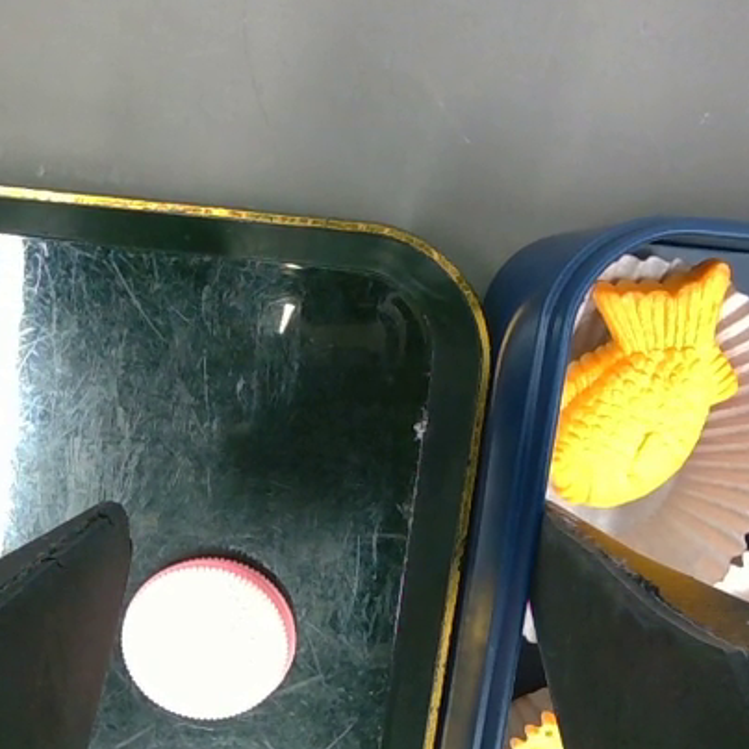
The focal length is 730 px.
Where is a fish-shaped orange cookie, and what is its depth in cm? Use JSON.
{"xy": [638, 395], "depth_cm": 17.3}
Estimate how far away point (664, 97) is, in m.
0.17
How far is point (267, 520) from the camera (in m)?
0.19
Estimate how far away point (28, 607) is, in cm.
10.0
